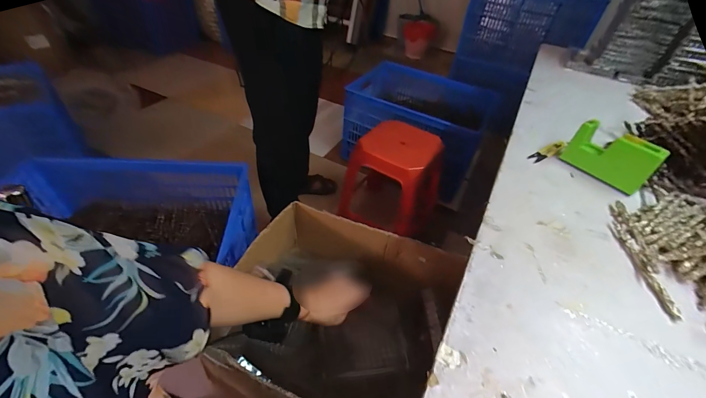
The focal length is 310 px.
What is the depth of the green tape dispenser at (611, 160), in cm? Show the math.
Edges: (574, 134), (651, 175)
Real span ≈ 15.8 cm
Apparent span = √((651 - 574)² + (175 - 134)²) = 87 px
Depth = focal length · real span / apparent span = 310 · 15.8 / 87 = 56.3 cm
